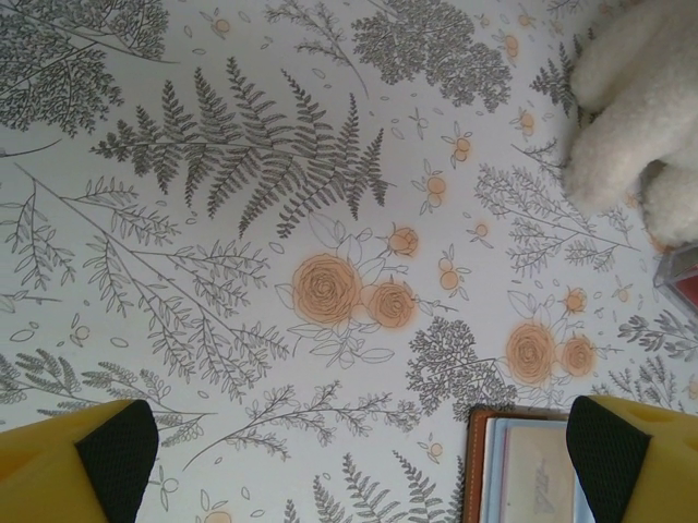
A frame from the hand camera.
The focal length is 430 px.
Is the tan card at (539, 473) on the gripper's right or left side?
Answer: Right
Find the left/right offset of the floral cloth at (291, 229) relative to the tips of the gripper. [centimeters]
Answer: Left: 3.6 centimeters
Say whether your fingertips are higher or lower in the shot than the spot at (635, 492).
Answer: Higher
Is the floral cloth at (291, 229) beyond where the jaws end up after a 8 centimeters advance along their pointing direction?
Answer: Yes
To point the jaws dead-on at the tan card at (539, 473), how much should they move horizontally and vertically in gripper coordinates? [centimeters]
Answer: Right: 11.3 centimeters, then down: 16.0 centimeters
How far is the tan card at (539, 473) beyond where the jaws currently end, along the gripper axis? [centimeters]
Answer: 10.9 centimeters
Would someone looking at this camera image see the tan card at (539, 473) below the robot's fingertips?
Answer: Yes
